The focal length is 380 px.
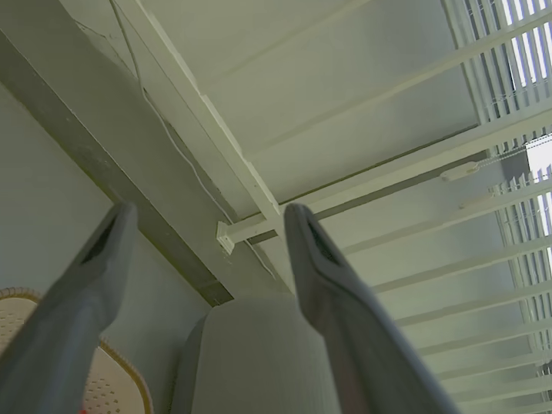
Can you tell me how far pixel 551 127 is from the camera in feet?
3.097

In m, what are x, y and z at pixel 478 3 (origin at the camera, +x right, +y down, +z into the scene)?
(0.380, -0.388, 0.778)

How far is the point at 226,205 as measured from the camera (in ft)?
3.793

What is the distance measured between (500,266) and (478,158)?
36.5 cm

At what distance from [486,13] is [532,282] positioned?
785 mm

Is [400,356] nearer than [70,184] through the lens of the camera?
Yes

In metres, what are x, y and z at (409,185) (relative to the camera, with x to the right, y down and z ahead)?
(0.359, -0.062, 1.126)

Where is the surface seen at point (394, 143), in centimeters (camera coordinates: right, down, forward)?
(32.3, -17.9, 113.2)

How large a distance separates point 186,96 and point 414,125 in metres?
0.644

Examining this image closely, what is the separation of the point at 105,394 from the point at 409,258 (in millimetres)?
943

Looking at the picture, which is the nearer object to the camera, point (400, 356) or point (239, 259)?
point (400, 356)

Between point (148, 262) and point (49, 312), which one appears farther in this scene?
point (148, 262)

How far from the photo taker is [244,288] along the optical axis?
1046 mm

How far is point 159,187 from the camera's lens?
827 mm

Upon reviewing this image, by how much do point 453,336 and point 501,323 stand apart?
0.139 metres

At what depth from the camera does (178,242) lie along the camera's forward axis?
0.838 m

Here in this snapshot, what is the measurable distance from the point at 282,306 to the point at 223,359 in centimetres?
14.1

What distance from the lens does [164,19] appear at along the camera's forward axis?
34.32 inches

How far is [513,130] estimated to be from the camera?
0.870 meters

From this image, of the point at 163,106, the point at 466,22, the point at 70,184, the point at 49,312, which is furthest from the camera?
the point at 163,106

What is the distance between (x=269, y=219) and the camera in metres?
0.976

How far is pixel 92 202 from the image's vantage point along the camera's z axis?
69.7 centimetres

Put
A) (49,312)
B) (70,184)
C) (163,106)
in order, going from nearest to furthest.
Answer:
(49,312)
(70,184)
(163,106)
